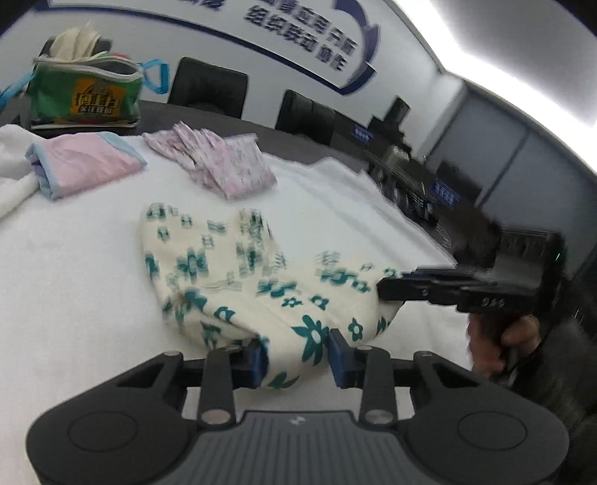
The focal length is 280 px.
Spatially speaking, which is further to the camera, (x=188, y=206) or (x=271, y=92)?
(x=271, y=92)

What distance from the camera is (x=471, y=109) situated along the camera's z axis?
3.174m

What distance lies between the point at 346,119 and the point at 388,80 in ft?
3.649

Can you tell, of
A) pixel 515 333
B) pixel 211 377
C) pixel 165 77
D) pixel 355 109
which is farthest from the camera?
pixel 355 109

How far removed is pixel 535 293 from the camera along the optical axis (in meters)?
0.193

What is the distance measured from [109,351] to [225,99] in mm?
1683

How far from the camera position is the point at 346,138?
2816mm

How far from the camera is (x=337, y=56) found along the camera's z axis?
2460mm

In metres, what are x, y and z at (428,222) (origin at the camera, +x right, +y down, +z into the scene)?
(0.551, -0.203, 1.073)

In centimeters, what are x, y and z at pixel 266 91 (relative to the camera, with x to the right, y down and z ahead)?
(-32.7, -184.5, 243.3)

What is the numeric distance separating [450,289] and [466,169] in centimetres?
431.7

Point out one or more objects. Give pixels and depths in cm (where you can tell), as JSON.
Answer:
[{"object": "white towel-covered table", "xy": [75, 298], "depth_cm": 17.7}, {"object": "green bag", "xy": [81, 97]}, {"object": "folded pink floral garment", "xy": [223, 167], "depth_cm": 42.2}]

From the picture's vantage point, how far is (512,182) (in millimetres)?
2968

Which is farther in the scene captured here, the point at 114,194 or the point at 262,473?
the point at 114,194

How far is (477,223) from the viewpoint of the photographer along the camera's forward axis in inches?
79.69

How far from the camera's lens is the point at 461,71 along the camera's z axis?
115.31 inches

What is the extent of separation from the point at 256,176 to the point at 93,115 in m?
0.402

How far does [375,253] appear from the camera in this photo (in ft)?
1.771
